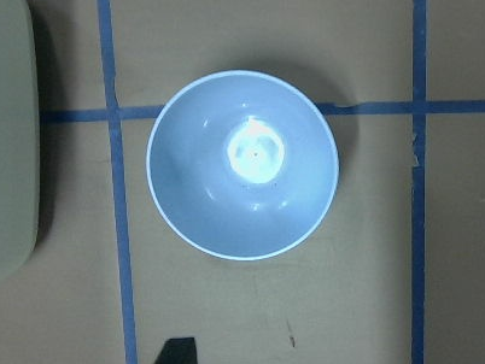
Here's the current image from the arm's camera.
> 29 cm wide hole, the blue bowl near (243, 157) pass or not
yep
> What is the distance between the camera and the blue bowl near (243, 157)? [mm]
438 mm or so.
